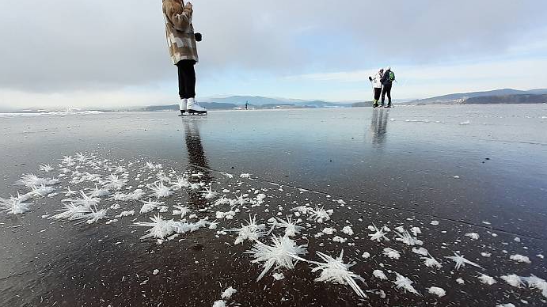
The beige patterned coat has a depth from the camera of 4.00 m.
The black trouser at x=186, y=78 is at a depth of 4.35 m.
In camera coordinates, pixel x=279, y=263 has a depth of 1.21 m.
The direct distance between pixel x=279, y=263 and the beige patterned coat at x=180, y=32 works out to 3.70 m.
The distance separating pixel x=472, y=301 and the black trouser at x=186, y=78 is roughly 4.12 m.
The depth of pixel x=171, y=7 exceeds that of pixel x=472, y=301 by 2.73 m.
